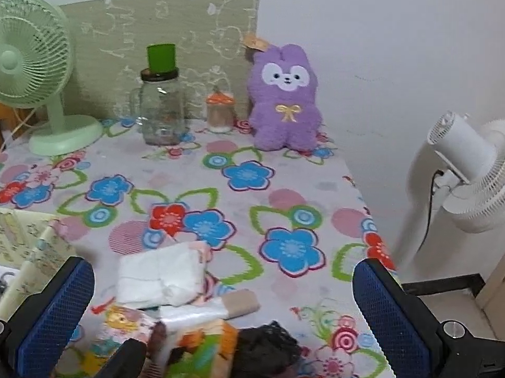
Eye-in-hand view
When pixel columns are numbered from the right, which object has the smaller column index, the purple bunny toy or the green fan? -> The purple bunny toy
To get the folded white cloth at 163,275 out of the picture by the shortest sideways route, do I slide it left or right? -> Left
For the sentence 'the purple bunny toy is ___ than the folded white cloth at 163,275', which word would give a wrong statement, bigger or smaller? -> Smaller
Imagine wiping the image blank with a sideways stroke beginning at the right border. Does the green fan vanish ahead of the centre point? -> No
Is a small cleared corner of the counter enough for the purple bunny toy if it's enough for the folded white cloth at 163,275? -> No
